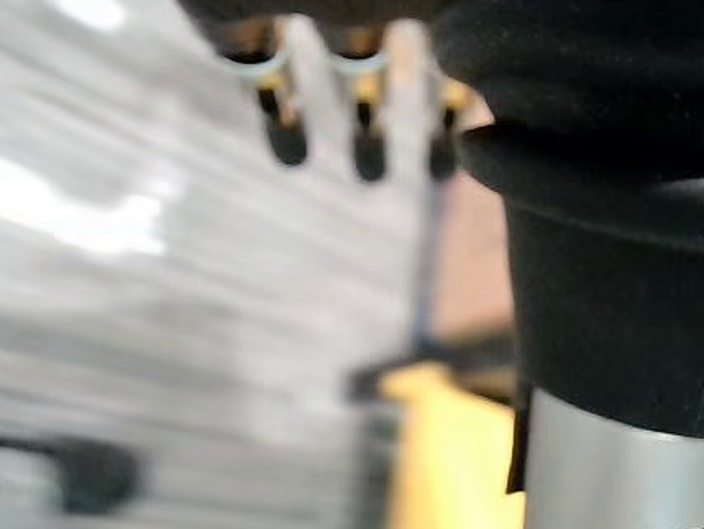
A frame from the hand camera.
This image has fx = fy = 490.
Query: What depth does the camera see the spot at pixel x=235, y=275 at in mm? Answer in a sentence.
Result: The camera's distance to the spot at pixel x=235, y=275 comes out to 633 millimetres.
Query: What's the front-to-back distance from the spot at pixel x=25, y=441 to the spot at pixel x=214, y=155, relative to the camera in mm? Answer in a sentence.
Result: In this image, the spot at pixel x=214, y=155 is behind the spot at pixel x=25, y=441 by roughly 194 millimetres.
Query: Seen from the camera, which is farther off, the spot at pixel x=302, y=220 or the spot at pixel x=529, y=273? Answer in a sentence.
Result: Between the spot at pixel x=302, y=220 and the spot at pixel x=529, y=273, the object deeper in the scene is the spot at pixel x=302, y=220.
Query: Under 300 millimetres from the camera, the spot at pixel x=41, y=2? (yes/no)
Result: No
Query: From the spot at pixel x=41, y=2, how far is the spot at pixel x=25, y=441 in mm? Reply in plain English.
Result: Straight-line distance, the spot at pixel x=41, y=2 to the spot at pixel x=25, y=441: 486 millimetres.
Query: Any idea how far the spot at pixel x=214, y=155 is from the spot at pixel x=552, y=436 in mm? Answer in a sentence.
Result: The spot at pixel x=214, y=155 and the spot at pixel x=552, y=436 are 649 millimetres apart.
